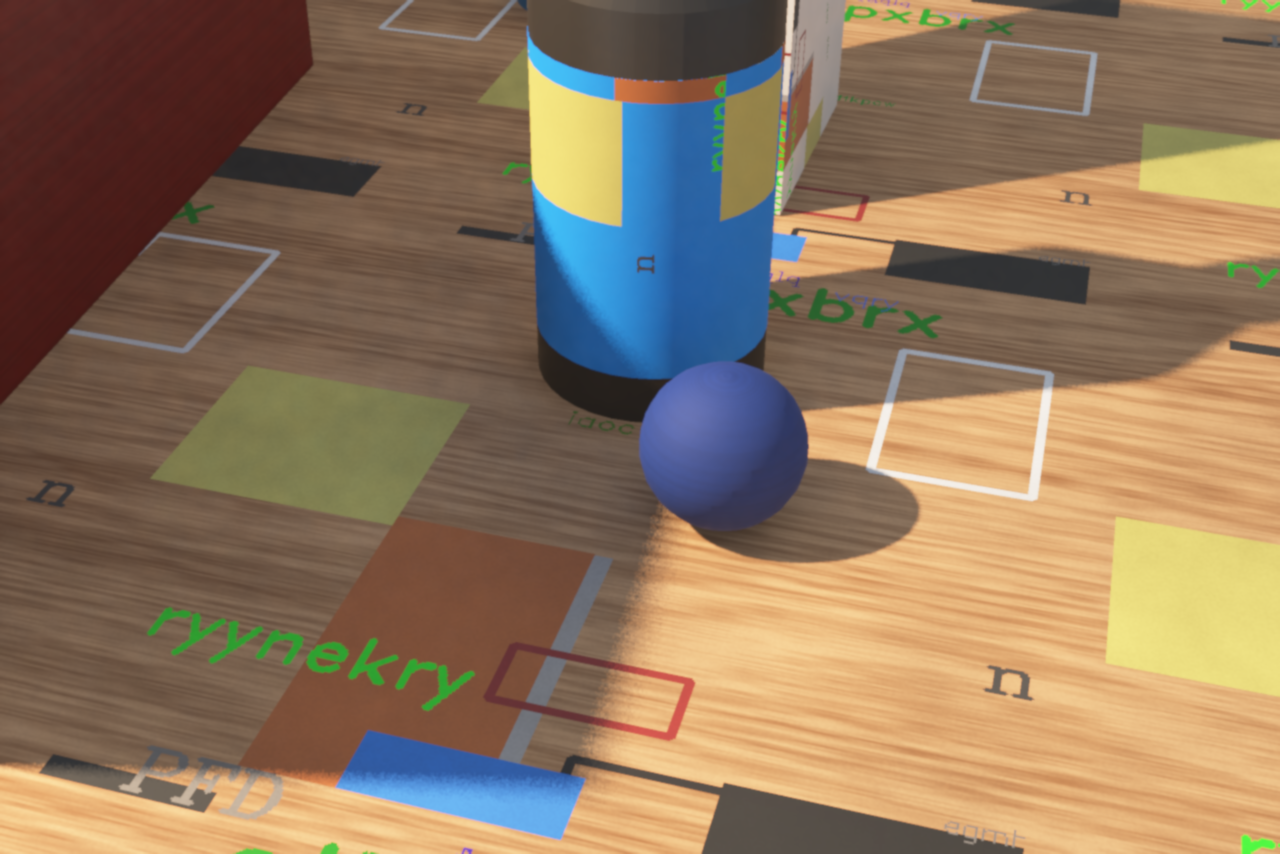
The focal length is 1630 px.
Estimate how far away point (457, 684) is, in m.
0.372
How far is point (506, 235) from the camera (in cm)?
54.3
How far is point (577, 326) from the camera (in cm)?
44.6
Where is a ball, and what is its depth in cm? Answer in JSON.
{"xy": [724, 446], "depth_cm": 39.0}
